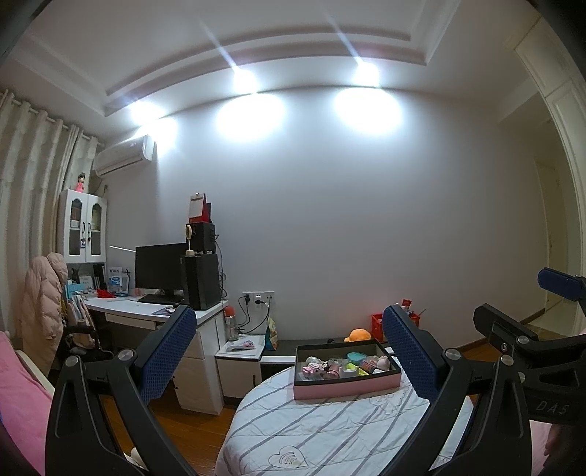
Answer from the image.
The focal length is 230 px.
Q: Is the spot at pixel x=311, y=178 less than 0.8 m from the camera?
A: no
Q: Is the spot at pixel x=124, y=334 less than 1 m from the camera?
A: no
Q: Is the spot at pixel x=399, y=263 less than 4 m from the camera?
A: yes
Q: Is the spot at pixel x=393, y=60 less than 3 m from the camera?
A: yes
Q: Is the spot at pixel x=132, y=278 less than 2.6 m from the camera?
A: yes
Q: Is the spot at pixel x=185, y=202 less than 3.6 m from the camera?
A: yes
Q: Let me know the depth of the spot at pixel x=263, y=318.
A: 1.64 m
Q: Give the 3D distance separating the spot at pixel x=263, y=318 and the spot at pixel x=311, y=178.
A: 1.13 m
